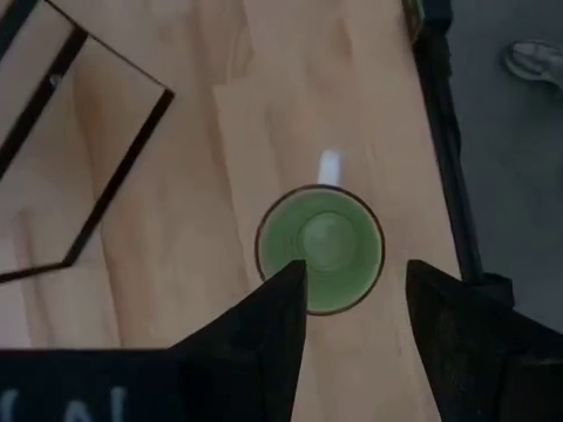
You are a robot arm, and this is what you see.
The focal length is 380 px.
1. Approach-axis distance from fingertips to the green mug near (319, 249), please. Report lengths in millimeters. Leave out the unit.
155
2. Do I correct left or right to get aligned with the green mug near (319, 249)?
left
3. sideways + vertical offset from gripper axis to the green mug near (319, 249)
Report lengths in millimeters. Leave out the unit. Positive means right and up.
(-16, -62)
